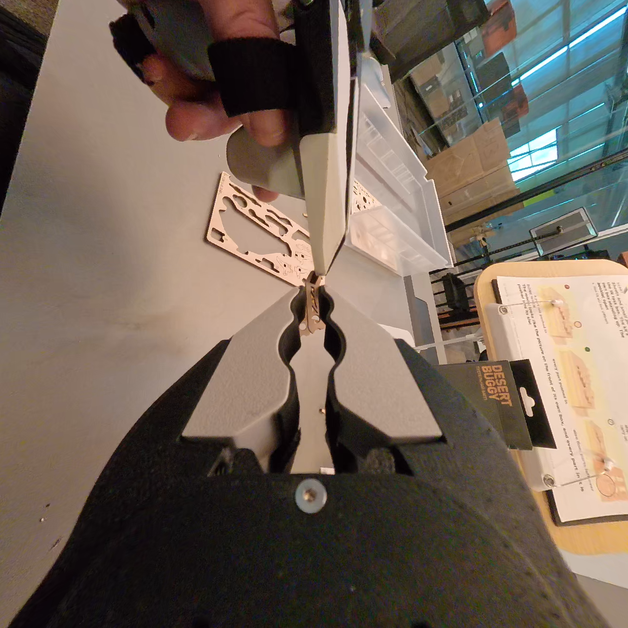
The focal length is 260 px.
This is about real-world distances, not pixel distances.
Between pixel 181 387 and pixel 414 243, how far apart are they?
0.424 metres

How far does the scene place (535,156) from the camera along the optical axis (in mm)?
4476

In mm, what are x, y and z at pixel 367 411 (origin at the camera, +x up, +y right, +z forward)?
(-26, 14, 70)

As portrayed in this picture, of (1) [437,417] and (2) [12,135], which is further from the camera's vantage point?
(2) [12,135]

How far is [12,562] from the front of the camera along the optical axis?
5.06 inches

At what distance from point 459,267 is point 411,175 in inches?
150.11

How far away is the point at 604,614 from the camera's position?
10.070 feet

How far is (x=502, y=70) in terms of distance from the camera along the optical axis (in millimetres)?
4144

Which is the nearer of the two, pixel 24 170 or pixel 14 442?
pixel 14 442

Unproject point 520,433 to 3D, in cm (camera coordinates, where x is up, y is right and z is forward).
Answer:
(-12.6, 21.8, 27.8)

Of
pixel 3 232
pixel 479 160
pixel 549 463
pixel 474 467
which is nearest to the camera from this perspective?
pixel 474 467

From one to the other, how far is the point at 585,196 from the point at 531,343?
5278 millimetres

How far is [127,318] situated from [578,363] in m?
0.493

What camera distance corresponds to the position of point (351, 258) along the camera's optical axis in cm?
44.2

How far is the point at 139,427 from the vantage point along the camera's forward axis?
0.065m

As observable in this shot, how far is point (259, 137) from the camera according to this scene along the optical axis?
0.376 ft

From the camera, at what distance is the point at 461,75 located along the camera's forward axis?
4.170m

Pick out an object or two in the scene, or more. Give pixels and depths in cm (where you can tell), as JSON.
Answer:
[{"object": "flat pale wooden strip", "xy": [313, 314]}, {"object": "clipboard", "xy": [560, 391], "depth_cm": 32.2}]
